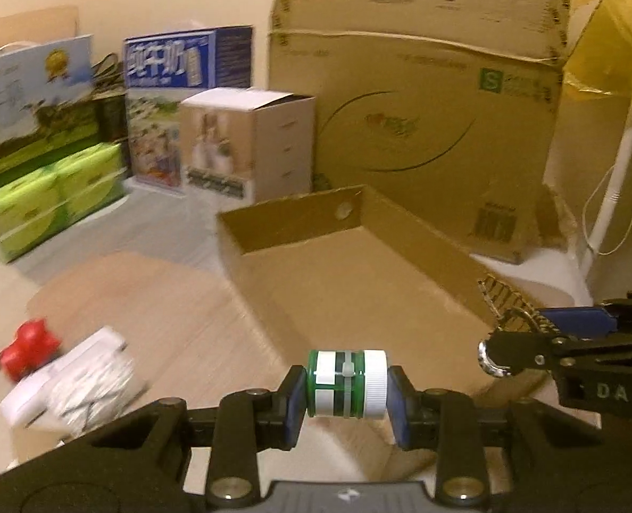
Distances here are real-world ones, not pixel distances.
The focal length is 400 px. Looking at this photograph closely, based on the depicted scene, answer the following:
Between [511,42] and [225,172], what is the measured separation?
1.231 ft

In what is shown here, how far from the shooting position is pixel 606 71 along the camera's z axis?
1.966 feet

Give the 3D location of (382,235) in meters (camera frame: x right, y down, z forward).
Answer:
(0.087, -0.028, 0.519)

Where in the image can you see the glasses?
(505,294)

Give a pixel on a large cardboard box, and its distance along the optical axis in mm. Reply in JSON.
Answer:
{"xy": [423, 117], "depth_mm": 459}

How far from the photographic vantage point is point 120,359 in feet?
0.986

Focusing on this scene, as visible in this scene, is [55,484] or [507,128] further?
[507,128]

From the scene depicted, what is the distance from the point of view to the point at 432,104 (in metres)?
0.445

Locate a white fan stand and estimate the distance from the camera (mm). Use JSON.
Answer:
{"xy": [609, 190], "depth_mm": 741}

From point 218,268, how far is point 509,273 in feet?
1.210

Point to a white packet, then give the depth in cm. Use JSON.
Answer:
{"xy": [74, 393], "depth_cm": 26.1}

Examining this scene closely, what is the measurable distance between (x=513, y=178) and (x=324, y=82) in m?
0.276

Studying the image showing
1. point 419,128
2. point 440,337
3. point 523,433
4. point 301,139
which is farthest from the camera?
point 301,139

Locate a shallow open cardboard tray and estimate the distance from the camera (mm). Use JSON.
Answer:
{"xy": [300, 218], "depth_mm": 499}

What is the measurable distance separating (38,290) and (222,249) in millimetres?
249

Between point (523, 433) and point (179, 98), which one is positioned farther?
point (179, 98)

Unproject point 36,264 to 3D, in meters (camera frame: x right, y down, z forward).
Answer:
(-0.390, 0.005, 0.452)

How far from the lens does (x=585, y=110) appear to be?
0.763 metres

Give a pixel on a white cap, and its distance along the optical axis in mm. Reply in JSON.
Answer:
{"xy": [375, 384], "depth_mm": 125}

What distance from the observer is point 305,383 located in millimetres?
126

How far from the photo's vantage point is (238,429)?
0.081m

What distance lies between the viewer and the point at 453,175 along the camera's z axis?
1.562ft

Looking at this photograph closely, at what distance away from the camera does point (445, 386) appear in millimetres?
320
